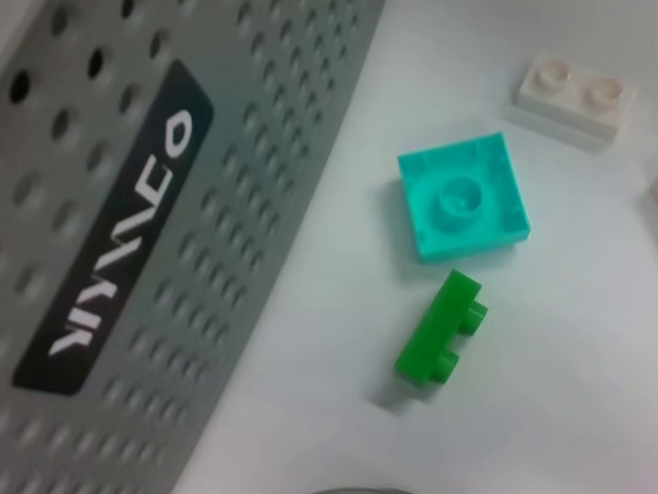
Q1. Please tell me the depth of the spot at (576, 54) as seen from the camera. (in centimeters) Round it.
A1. Roughly 24 centimeters

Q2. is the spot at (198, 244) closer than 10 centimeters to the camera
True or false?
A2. False

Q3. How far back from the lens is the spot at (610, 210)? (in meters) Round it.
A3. Roughly 0.23 meters

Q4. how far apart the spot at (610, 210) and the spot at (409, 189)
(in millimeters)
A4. Roughly 58 millimeters

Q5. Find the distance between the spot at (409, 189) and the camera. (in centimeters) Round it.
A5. Roughly 23 centimeters

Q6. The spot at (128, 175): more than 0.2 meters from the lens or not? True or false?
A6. False

